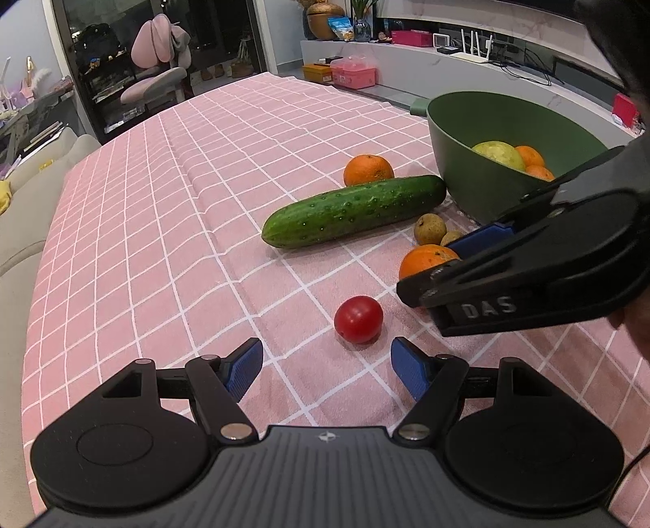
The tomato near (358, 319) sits 6.9 in from the camera.
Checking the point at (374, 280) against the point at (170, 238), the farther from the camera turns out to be the point at (170, 238).
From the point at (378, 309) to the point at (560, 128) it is 11.7 in.
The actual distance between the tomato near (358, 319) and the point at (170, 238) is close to 8.6 in.
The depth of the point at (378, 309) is 7.2 in.
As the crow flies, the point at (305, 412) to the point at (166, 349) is 4.5 in.
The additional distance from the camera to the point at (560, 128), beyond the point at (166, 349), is 1.4 in.
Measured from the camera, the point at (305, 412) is 6.4 in away.
